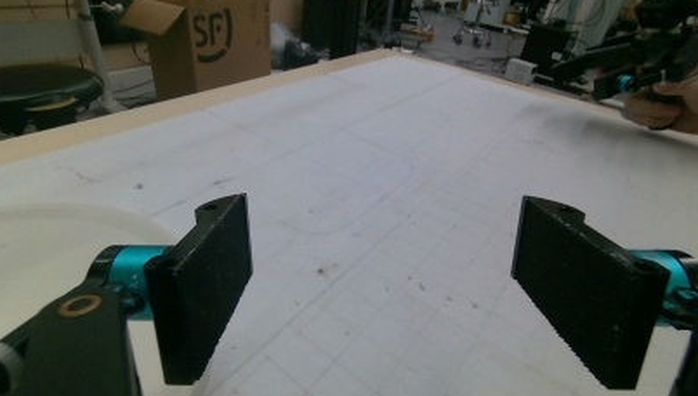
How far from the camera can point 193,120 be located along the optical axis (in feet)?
1.222

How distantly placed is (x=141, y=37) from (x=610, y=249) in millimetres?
2815

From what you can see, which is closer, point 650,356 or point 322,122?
point 650,356

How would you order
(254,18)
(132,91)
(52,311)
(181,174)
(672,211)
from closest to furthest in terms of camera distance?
(52,311)
(181,174)
(672,211)
(254,18)
(132,91)

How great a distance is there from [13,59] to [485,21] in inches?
179.25

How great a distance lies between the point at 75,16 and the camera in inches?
60.20

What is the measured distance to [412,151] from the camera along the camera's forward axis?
0.364 metres

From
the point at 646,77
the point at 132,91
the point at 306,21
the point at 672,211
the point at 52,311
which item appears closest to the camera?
the point at 52,311

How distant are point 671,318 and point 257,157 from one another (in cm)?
29.6

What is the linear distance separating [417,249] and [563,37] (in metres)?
3.216

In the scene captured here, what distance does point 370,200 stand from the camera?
0.944 ft

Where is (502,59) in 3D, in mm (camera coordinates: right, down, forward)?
(1462, -1314, 3591)

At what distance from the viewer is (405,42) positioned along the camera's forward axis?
12.170ft

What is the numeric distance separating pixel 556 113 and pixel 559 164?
16.1cm

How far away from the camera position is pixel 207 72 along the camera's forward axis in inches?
64.36

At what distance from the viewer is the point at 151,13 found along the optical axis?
145.1 centimetres

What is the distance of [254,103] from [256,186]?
172 mm

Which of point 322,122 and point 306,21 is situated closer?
point 322,122

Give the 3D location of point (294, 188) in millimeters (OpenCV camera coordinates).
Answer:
(-42, -7, 291)

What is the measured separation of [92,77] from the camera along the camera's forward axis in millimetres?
986

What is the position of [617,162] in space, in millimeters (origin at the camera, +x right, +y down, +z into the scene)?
(279, -37, 392)

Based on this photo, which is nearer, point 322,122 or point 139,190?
point 139,190

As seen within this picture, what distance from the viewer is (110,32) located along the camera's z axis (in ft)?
7.126
